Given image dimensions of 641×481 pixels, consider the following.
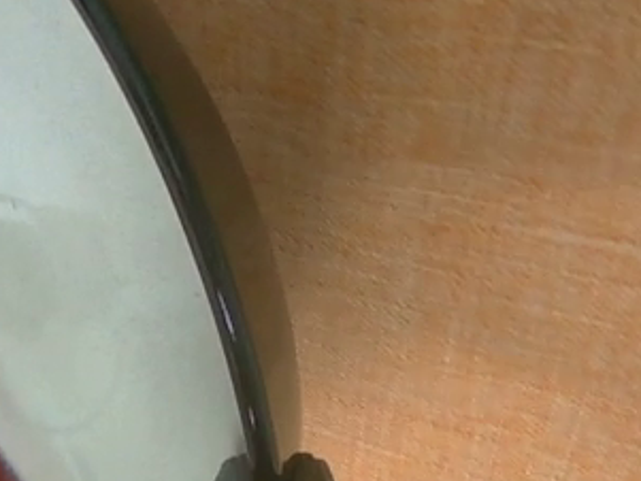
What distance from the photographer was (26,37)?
0.163 metres

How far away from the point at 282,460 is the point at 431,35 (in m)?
0.093

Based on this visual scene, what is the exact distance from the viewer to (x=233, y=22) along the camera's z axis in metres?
0.190

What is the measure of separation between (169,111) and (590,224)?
10.1 centimetres

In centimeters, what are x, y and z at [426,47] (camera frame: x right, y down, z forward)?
(2.1, -3.8, 17.4)

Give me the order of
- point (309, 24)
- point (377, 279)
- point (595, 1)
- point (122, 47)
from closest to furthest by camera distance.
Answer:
point (122, 47) → point (595, 1) → point (309, 24) → point (377, 279)

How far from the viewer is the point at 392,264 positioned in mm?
204

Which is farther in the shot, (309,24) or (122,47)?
(309,24)

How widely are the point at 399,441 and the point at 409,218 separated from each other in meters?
0.072

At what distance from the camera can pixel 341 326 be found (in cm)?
22.0

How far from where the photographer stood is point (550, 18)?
16.2 centimetres

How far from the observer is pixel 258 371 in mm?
117

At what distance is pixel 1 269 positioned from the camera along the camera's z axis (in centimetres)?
21.0

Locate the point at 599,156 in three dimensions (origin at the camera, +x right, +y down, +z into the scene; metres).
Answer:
(0.055, -0.016, 0.170)

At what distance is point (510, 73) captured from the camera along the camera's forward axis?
17.0 cm

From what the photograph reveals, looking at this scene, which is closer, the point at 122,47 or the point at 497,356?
the point at 122,47

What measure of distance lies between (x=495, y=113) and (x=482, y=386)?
7.2cm

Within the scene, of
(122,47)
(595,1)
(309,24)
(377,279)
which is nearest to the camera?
(122,47)

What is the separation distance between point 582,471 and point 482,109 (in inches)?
3.82

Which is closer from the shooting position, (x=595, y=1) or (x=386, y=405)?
(x=595, y=1)

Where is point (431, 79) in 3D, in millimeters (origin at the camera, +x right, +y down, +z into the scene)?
(22, -32, 177)

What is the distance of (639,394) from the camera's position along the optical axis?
191mm
